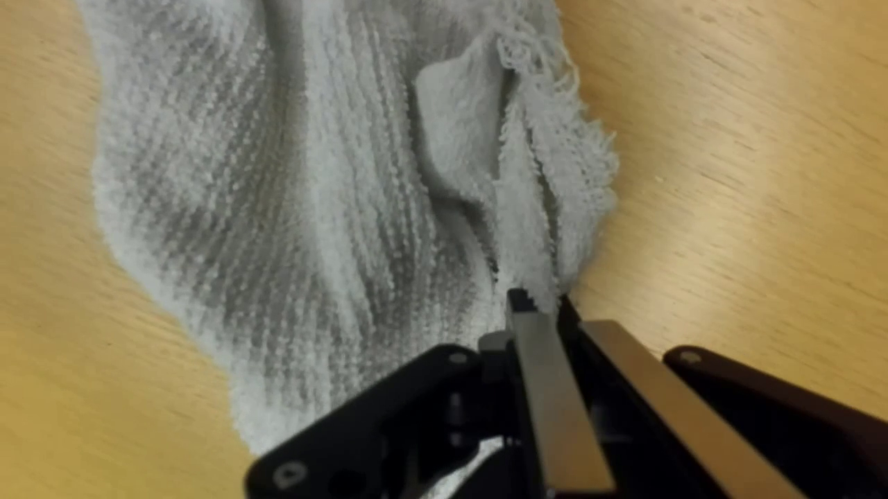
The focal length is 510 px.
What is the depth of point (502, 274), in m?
0.160
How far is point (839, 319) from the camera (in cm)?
19.1
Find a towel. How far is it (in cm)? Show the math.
Location: (356, 163)
Edges: (100, 226), (598, 226)
Apparent size = 598 - 100 = 498 px
Physical size ≈ 14.6 cm
Depth = focal length * physical size / apparent size = 510 * 14.6 / 498 = 15.0 cm
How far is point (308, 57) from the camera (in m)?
0.159
